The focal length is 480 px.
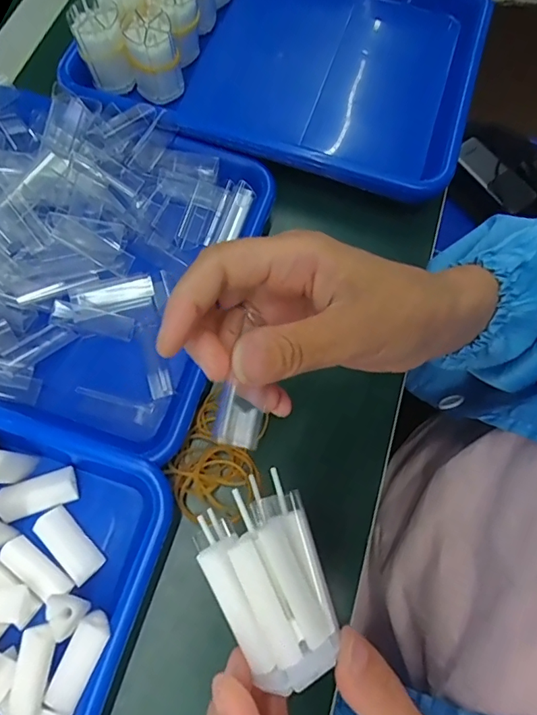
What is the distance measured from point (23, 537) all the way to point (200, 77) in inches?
16.10

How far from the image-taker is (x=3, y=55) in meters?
0.557

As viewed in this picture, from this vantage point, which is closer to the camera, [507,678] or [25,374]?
[507,678]

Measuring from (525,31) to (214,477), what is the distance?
2.747 feet

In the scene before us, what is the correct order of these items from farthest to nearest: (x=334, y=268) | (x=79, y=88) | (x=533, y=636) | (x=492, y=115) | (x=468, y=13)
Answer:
(x=492, y=115), (x=468, y=13), (x=79, y=88), (x=533, y=636), (x=334, y=268)

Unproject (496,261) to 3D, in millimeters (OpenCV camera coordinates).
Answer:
(120, -51, 252)

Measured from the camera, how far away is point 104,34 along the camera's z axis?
0.349 m

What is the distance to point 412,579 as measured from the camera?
349mm

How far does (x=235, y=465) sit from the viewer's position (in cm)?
32.2

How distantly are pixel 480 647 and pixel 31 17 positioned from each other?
0.732 metres

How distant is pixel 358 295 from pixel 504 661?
0.626 feet

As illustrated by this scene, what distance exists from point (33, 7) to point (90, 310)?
454mm

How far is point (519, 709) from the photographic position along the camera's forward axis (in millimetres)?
229

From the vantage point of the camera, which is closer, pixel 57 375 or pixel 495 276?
pixel 495 276

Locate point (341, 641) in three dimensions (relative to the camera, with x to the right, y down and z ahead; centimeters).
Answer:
(2.8, 10.8, 19.5)

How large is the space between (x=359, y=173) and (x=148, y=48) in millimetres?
187

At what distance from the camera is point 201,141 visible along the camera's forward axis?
1.216ft

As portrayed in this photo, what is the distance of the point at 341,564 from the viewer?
1.010 feet

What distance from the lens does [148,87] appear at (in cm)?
38.4

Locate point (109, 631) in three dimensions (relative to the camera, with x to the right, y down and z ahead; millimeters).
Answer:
(-86, 146, 270)

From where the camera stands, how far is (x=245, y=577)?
188mm

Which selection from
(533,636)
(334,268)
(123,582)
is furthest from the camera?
(123,582)

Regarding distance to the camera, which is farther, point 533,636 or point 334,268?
point 533,636
